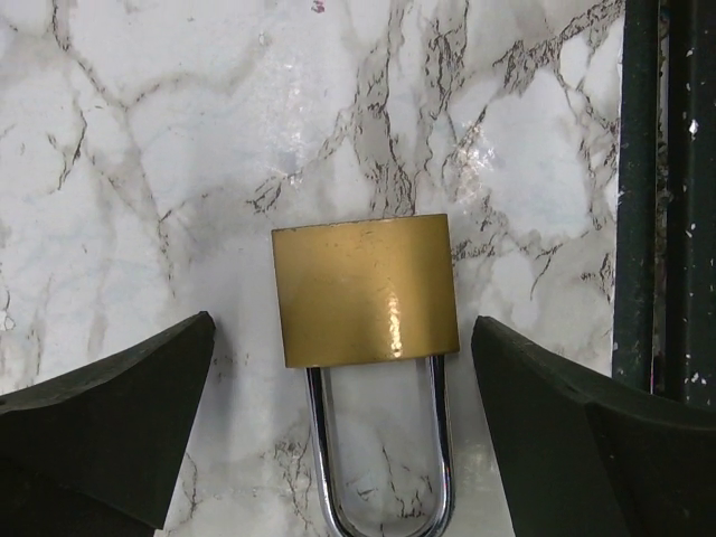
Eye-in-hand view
Prompt: Report the depth value at the point at (204, 195).
Response: 15.3 cm.

Prompt: Judge whether the point at (125, 119) lies more than 9 cm away from the camera. Write 1 for yes and 0 for no.
Response: 1

Prompt: what is distance between the point at (204, 195) and the point at (168, 168)
Response: 1.6 cm.

Prompt: What depth would a depth sensor at the camera report for the point at (11, 329)?
Response: 15.4 cm.

Prompt: Say the depth of the point at (481, 169).
Response: 15.2 cm.

